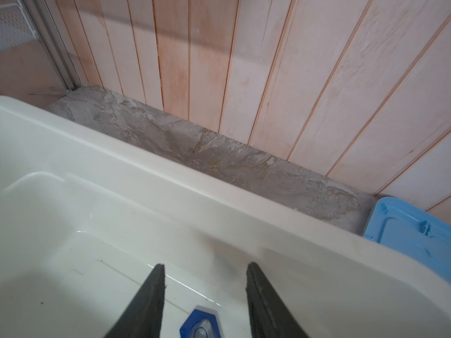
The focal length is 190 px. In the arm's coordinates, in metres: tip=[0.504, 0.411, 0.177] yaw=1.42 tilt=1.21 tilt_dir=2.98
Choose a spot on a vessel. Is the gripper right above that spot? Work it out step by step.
Vessel: at (199, 323)
Spot straight below the gripper: (200, 313)
Error right in the picture ≈ -0.001 m
Error up in the picture ≈ -0.008 m
Picture right, in the arm's axes = (cos(yaw), sin(yaw)) = (cos(1.42), sin(1.42)) = (0.150, 0.989)
Picture up, in the arm's axes = (-sin(yaw), cos(yaw)) = (-0.989, 0.150)
Move = error right * picture right + error up * picture up = -0.001 * (0.150, 0.989) + (-0.008) * (-0.989, 0.150) = (0.008, -0.002) m
New position = tip + move = (0.504, 0.411) + (0.008, -0.002) = (0.512, 0.409) m
Distance to move = sqrt(0.008^2 + (-0.002)^2) = 0.008 m
Lined up (within 0.02 m)? 0.008 < 0.02, so yes
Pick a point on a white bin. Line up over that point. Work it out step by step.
White bin: at (152, 182)
Spot straight below the gripper: (200, 313)
Error right in the picture ≈ -0.031 m
Error up in the picture ≈ 0.047 m
Picture right, in the arm's axes = (cos(yaw), sin(yaw)) = (cos(1.42), sin(1.42)) = (0.150, 0.989)
Picture up, in the arm's axes = (-sin(yaw), cos(yaw)) = (-0.989, 0.150)
Move = error right * picture right + error up * picture up = -0.031 * (0.150, 0.989) + 0.047 * (-0.989, 0.150) = (-0.051, -0.024) m
New position = tip + move = (0.504, 0.411) + (-0.051, -0.024) = (0.453, 0.387) m
Distance to move = sqrt((-0.051)^2 + (-0.024)^2) = 0.056 m
Lined up before the move (within 0.02 m)? 0.056 >= 0.02, so no
